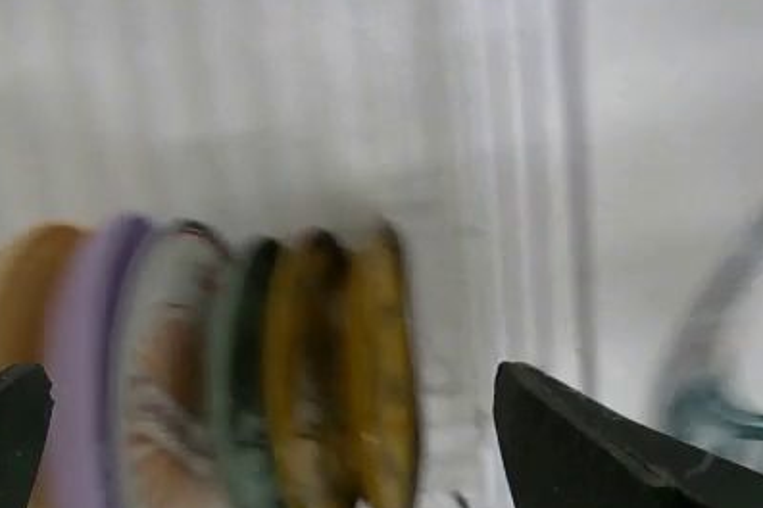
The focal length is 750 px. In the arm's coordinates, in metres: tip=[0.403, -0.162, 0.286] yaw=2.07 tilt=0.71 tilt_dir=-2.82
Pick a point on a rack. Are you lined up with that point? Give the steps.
Rack: pixel (248, 27)
Spot straight below the gripper: (216, 244)
Gap right in the picture ≈ 0.023 m
Gap up in the picture ≈ 0.107 m
Picture right, in the arm's axes = (cos(yaw), sin(yaw)) = (cos(2.07), sin(2.07)) = (-0.479, 0.878)
Picture up, in the arm's axes = (-sin(yaw), cos(yaw)) = (-0.878, -0.479)
Move = gap right × picture right + gap up × picture up = 0.023 × (-0.479, 0.878) + 0.107 × (-0.878, -0.479) = (-0.105, -0.031) m
New position = tip + move = (0.403, -0.162) + (-0.105, -0.031) = (0.298, -0.193) m
Distance to move = √((-0.105)² + (-0.031)²) = 0.109 m
Lined up (within 0.02 m)? 0.109 ≥ 0.02, so no
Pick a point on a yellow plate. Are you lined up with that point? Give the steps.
Yellow plate: pixel (304, 412)
Spot straight below the gripper: (216, 244)
Gap right in the picture ≈ 0.030 m
Gap up in the picture ≈ -0.058 m
Picture right, in the arm's axes = (cos(yaw), sin(yaw)) = (cos(2.07), sin(2.07)) = (-0.479, 0.878)
Picture up, in the arm's axes = (-sin(yaw), cos(yaw)) = (-0.878, -0.479)
Move = gap right × picture right + gap up × picture up = 0.030 × (-0.479, 0.878) + (-0.058) × (-0.878, -0.479) = (0.037, 0.054) m
New position = tip + move = (0.403, -0.162) + (0.037, 0.054) = (0.440, -0.108) m
Distance to move = √(0.037² + 0.054²) = 0.065 m
Lined up (within 0.02 m)? 0.065 ≥ 0.02, so no
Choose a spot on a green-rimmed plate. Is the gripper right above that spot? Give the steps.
Green-rimmed plate: pixel (237, 324)
Spot straight below the gripper: (216, 244)
Gap right in the picture ≈ 0.006 m
Gap up in the picture ≈ -0.025 m
Picture right, in the arm's axes = (cos(yaw), sin(yaw)) = (cos(2.07), sin(2.07)) = (-0.479, 0.878)
Picture up, in the arm's axes = (-sin(yaw), cos(yaw)) = (-0.878, -0.479)
Move = gap right × picture right + gap up × picture up = 0.006 × (-0.479, 0.878) + (-0.025) × (-0.878, -0.479) = (0.019, 0.017) m
New position = tip + move = (0.403, -0.162) + (0.019, 0.017) = (0.422, -0.145) m
Distance to move = √(0.019² + 0.017²) = 0.025 m
Lined up (within 0.02 m)? 0.025 ≥ 0.02, so no
